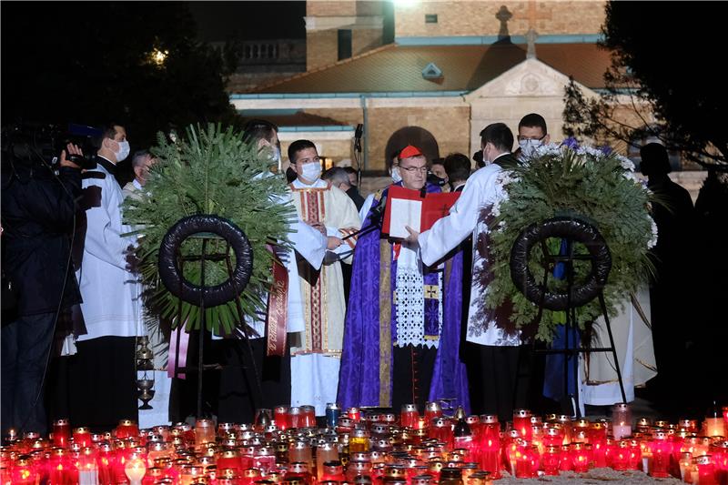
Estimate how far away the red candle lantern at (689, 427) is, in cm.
779.7
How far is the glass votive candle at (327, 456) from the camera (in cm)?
669.9
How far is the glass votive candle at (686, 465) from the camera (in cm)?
708.2
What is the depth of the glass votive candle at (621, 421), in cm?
795.7
